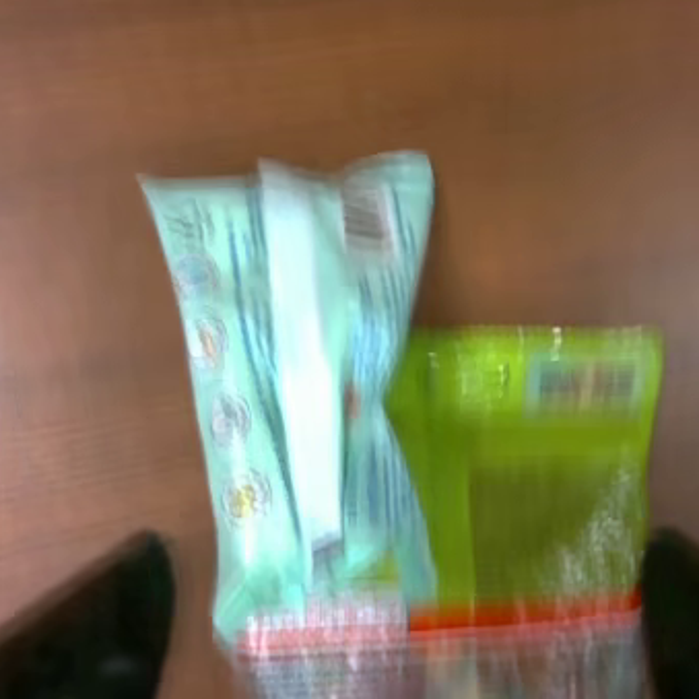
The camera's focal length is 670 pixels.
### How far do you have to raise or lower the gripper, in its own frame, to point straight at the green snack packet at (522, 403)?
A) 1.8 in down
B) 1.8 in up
A

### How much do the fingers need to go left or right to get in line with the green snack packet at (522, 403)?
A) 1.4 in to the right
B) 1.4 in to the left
A

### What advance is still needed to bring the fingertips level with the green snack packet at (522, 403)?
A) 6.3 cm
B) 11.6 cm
B

